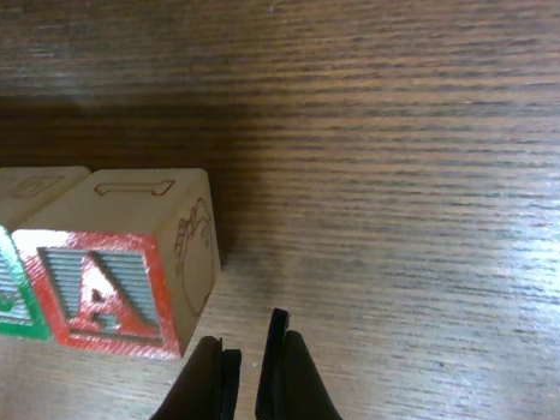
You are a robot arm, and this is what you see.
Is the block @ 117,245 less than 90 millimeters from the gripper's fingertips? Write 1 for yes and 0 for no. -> 1
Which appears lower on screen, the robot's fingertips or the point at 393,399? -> the point at 393,399
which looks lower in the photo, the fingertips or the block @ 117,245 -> the fingertips
